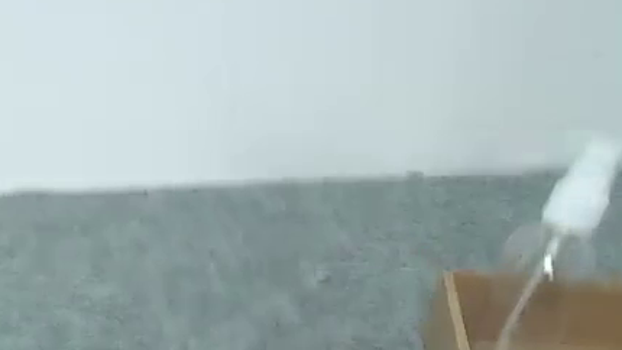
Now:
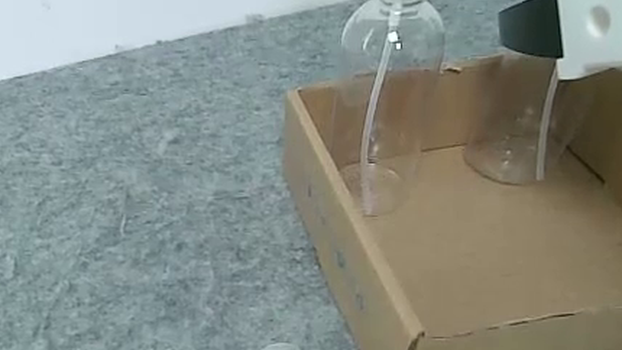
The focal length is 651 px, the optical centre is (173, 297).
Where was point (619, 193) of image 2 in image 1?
out of view
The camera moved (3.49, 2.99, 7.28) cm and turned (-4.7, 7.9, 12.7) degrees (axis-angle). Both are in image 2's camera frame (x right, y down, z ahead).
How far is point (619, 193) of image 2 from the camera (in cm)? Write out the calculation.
In image 1: out of view, so can't triangulate
Depth by eye ≈ 34.4 cm
